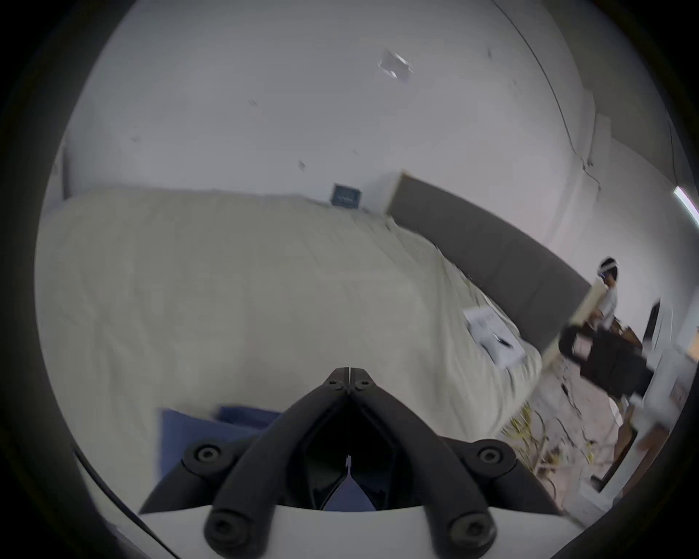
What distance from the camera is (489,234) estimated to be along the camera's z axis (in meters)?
0.695

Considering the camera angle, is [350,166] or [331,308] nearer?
[331,308]

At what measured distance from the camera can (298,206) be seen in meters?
1.106

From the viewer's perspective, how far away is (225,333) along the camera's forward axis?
0.992 ft

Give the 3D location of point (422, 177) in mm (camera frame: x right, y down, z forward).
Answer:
(488, -700, 1237)

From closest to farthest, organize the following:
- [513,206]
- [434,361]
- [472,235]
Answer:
[434,361] < [472,235] < [513,206]

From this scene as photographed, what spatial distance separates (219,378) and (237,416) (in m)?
0.065

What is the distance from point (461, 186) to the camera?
1.314m

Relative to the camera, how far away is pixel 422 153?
1136 millimetres

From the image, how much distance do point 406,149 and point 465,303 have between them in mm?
1011

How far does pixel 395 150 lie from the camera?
109.0 cm

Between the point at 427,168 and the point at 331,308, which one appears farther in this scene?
the point at 427,168

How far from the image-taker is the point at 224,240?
21.10 inches

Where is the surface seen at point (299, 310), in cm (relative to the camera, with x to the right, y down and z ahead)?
(-10.5, 6.2, 41.5)

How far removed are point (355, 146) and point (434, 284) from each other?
877mm

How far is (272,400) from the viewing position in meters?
0.246

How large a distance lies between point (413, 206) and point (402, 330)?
88.9 cm

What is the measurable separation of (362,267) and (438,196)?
2.116 ft

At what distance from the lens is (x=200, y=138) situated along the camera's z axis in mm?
692

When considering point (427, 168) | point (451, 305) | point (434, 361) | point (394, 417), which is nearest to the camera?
point (394, 417)

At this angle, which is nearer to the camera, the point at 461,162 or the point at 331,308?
the point at 331,308

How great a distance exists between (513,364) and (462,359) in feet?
0.709

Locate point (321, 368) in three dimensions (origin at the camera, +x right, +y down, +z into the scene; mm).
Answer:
(-48, 148, 322)
